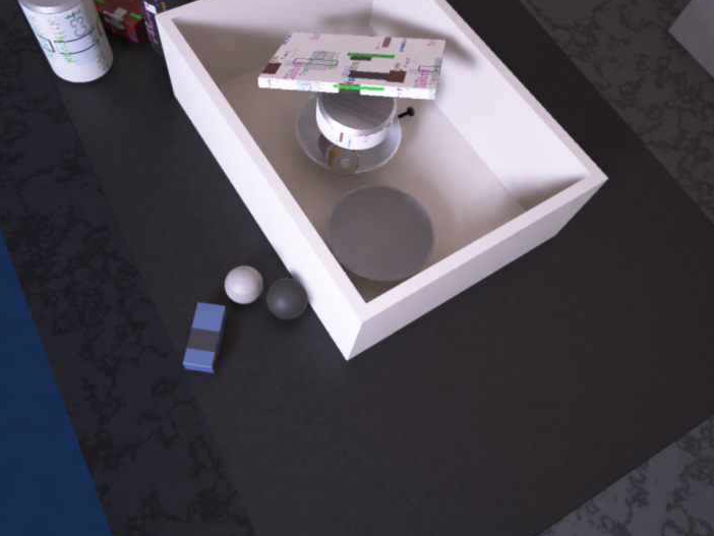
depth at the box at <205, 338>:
54.8 cm
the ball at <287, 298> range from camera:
55.8 cm
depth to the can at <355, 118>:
58.4 cm
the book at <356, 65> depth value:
59.0 cm
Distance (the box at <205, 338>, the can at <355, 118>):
27.2 cm
